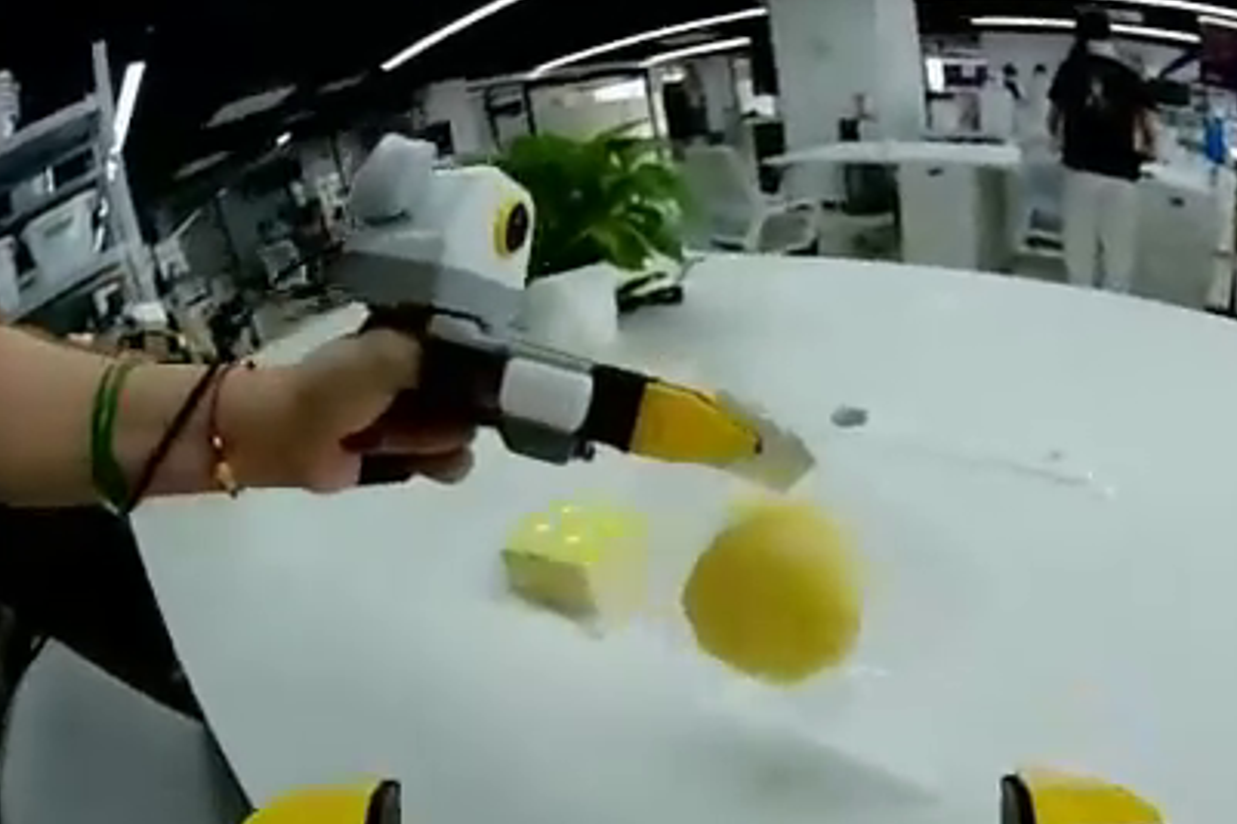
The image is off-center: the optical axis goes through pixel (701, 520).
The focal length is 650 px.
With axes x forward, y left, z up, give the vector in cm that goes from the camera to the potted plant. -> 77.4, 12.4, 40.3
